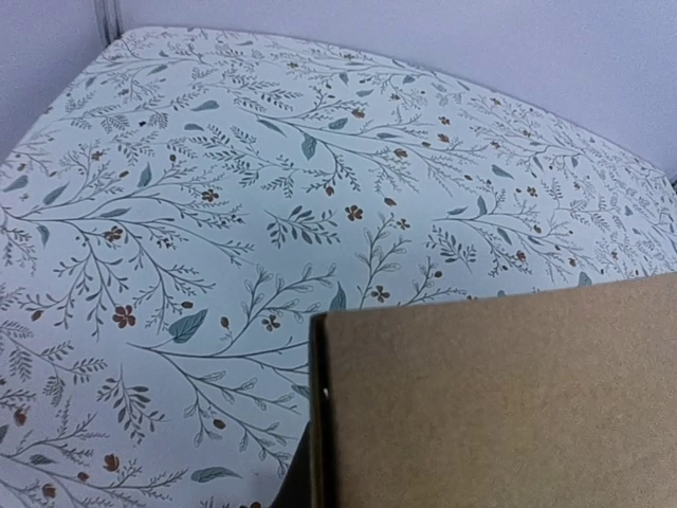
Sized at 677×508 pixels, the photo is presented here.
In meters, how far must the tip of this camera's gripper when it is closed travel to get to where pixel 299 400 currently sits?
0.141

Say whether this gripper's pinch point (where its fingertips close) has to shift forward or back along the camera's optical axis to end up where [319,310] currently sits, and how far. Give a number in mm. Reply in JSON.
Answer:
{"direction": "forward", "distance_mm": 169}

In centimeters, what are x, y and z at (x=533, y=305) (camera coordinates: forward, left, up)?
(6.0, -3.7, -1.1)

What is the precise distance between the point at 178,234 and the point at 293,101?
214mm

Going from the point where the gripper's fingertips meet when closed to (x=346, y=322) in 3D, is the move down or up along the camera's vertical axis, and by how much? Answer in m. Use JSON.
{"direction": "up", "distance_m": 0.040}

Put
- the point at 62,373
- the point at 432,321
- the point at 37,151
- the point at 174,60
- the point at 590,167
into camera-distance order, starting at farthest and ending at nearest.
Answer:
the point at 590,167, the point at 174,60, the point at 37,151, the point at 62,373, the point at 432,321

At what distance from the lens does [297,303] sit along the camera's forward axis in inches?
10.31

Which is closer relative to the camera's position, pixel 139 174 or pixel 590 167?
pixel 139 174

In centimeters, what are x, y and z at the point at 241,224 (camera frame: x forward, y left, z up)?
(29.0, 7.7, 2.0)

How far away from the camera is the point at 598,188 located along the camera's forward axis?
437 millimetres

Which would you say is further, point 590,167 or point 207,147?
point 590,167

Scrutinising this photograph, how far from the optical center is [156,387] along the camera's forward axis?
0.208 m

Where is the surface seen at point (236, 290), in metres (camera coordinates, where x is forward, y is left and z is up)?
(0.258, 0.073, -0.031)

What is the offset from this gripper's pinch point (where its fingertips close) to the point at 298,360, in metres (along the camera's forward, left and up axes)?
(0.146, 0.026, -0.024)

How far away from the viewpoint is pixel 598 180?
1.476ft

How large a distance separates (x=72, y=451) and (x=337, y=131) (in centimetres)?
37.6

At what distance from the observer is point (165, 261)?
25.8 cm

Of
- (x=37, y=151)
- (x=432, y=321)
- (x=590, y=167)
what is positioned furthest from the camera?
(x=590, y=167)

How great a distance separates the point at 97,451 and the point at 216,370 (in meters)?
0.103

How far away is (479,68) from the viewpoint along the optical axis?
49.6 centimetres

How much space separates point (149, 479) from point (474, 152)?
1.475 feet

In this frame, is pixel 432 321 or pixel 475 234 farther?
pixel 475 234

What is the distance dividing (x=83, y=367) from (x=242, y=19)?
512mm

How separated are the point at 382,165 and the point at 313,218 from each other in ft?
0.338

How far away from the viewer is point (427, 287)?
0.290 metres

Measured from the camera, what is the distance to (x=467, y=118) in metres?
0.446

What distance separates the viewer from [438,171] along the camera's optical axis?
370mm
